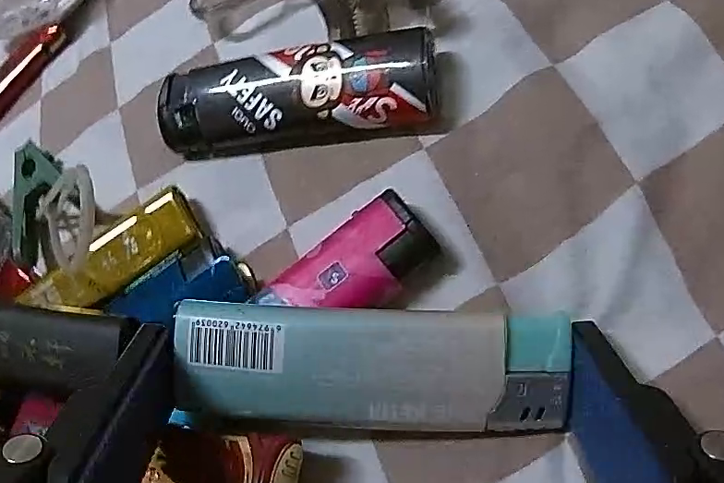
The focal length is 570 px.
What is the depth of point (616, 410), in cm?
7.8
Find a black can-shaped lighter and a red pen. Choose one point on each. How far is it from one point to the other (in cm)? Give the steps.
Black can-shaped lighter: pixel (318, 93), depth ~ 14.3 cm
Red pen: pixel (26, 60), depth ~ 21.3 cm
Offset in the image plane ~ 13.9 cm
Depth offset = 21.3 - 14.3 = 7.0 cm
Distance = sqrt(offset in the image plane**2 + depth offset**2) = sqrt(13.9**2 + 7.0**2) = 15.6 cm
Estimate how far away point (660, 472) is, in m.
0.063
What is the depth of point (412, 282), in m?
0.123
